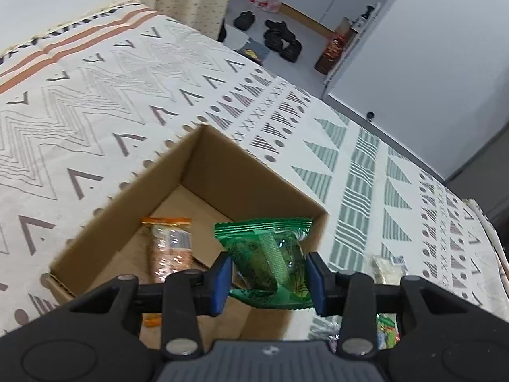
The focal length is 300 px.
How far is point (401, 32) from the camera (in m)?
1.20
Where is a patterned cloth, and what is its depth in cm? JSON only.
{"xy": [59, 123], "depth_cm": 31.1}
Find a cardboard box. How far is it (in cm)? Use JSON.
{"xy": [205, 179], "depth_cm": 31.2}
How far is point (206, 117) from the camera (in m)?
0.45
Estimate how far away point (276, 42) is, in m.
1.72
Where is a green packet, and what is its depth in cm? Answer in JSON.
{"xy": [265, 252], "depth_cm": 14.0}
